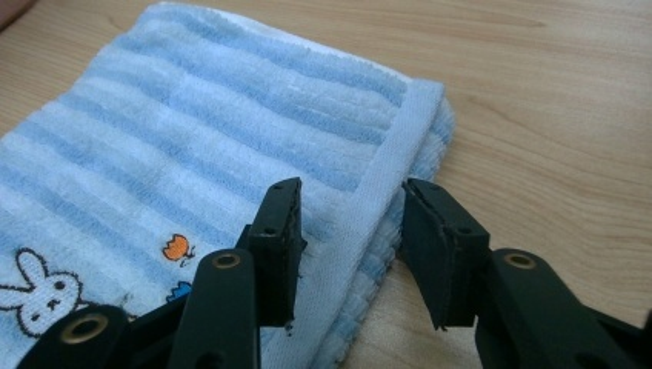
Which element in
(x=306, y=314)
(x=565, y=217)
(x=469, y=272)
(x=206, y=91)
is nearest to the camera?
(x=469, y=272)

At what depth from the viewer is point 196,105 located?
0.13m

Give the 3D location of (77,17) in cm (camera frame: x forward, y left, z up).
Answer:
(20.0, 14.9, 10.1)

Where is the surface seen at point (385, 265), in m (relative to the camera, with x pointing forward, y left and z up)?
(0.103, -0.018, -0.025)

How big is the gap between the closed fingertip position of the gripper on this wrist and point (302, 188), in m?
0.02

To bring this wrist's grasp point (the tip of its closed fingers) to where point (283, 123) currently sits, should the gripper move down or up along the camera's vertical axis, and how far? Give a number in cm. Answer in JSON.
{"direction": "up", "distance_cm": 2.9}

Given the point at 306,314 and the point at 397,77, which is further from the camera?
the point at 397,77

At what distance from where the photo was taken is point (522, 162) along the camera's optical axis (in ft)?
0.41

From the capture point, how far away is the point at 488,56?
0.15 meters

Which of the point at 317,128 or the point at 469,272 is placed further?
the point at 317,128

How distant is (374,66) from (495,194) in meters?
0.06

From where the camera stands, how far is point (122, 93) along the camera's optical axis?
13.6 centimetres

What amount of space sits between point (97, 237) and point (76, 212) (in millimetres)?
13

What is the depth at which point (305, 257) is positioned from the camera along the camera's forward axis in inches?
4.00

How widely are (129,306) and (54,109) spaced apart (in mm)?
91

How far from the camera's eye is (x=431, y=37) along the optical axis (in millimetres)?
162

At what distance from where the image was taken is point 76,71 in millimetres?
176

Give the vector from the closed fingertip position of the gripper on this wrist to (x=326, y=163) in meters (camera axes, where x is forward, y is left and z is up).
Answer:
(0.003, 0.008, 0.014)

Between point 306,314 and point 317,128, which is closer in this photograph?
point 306,314

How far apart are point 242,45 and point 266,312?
0.375 ft

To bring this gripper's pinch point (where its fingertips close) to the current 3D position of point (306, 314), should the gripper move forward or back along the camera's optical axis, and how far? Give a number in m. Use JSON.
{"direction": "back", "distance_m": 0.021}

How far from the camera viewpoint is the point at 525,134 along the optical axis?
131mm

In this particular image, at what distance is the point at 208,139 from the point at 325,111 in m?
0.04

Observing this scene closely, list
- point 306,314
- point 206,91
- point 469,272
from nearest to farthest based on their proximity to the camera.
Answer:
point 469,272
point 306,314
point 206,91

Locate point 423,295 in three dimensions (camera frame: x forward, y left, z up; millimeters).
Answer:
(85, -25, -29)

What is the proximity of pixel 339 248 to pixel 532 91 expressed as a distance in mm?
110

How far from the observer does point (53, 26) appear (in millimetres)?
198
